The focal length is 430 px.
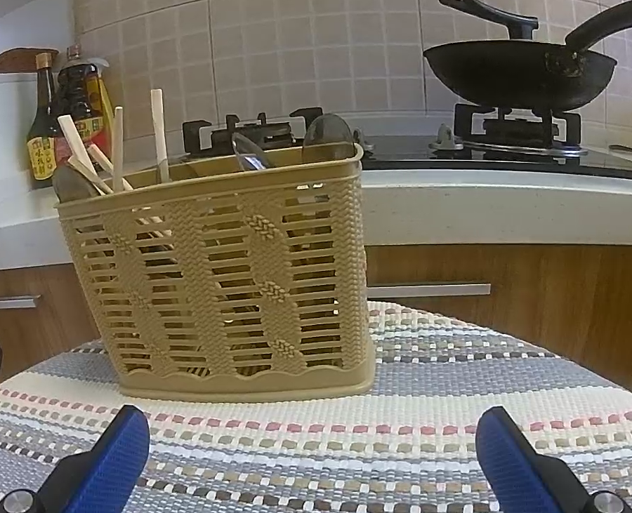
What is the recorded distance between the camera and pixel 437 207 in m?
0.341

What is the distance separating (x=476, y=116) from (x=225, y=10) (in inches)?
23.13

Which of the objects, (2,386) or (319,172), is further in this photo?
(2,386)

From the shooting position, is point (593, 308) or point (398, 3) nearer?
point (593, 308)

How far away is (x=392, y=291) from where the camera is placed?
38.2 cm

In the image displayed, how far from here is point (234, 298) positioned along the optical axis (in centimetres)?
24.3

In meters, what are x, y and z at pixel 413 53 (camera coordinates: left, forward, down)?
(-0.206, 0.836, -0.436)

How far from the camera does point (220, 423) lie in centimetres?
25.0

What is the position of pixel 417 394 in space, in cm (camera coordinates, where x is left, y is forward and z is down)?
(-6.4, 25.5, 8.5)

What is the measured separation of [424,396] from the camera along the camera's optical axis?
0.829 ft

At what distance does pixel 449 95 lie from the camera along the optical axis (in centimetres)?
85.7

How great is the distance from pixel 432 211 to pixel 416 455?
199 millimetres

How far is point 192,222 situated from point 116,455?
154mm

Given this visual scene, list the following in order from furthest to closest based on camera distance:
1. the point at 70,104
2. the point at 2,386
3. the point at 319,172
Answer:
the point at 70,104 > the point at 2,386 > the point at 319,172

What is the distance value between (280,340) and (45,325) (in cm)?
35.5

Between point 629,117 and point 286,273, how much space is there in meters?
1.027

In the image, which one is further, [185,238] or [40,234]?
[40,234]

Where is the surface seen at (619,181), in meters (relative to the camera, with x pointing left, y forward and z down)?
(-0.321, 0.374, -0.089)

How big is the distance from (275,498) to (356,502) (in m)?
0.041

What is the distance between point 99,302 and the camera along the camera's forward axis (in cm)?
25.7

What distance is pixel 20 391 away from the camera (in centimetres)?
29.1

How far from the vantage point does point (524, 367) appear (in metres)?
0.261

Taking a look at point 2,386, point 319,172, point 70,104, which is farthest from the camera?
point 70,104
